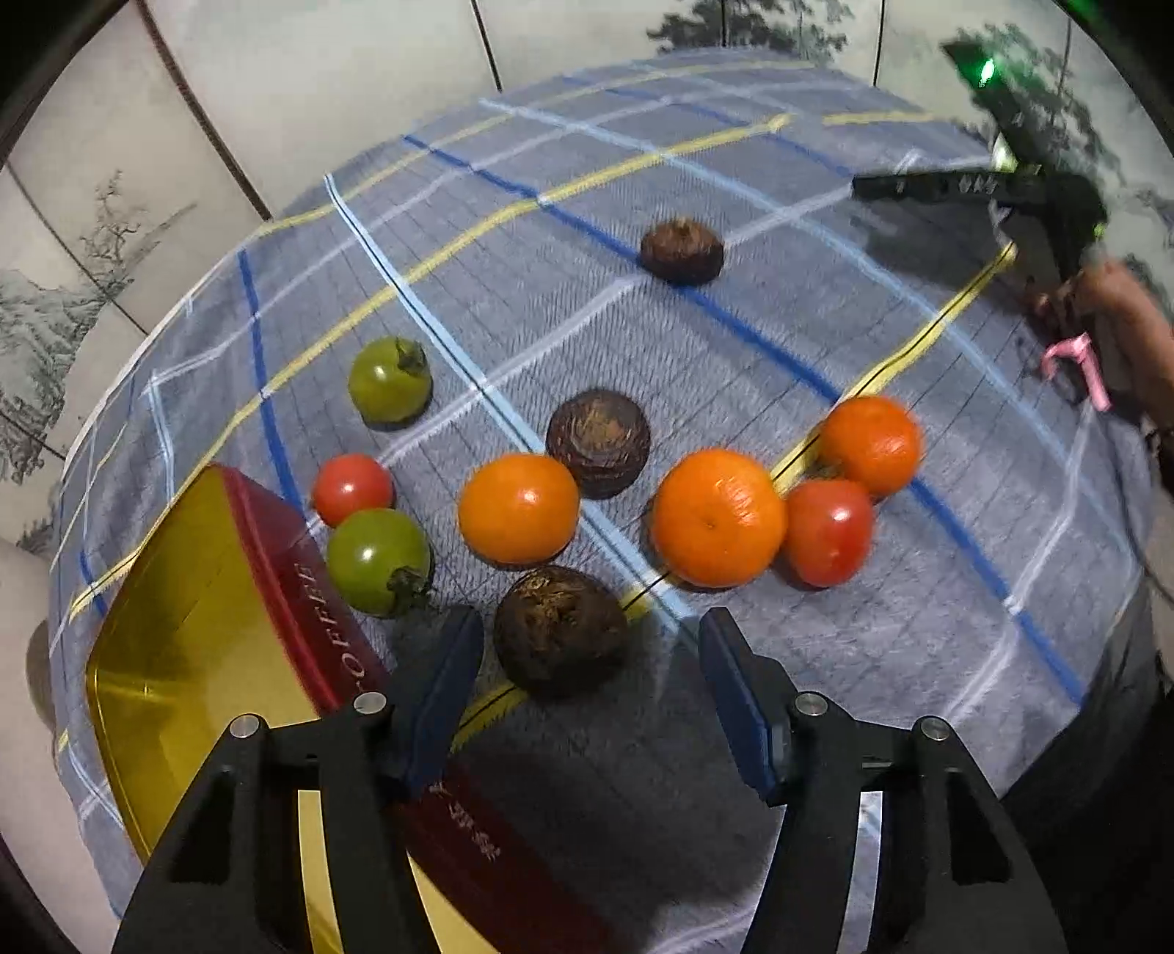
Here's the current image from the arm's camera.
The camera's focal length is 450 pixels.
Input: If a scanner moves across this frame left to right, which of the dark brown round fruit seen at <560, 630> or the red tomato seen at <829, 534> gets scanned earlier?
Output: The dark brown round fruit.
Input: A list of the two items meant to run from right to left was accidentally written left to right. Which item heads that mistaken list, the red tomato seen at <829, 534> or the dark brown round fruit seen at <560, 630>?
Output: The dark brown round fruit.
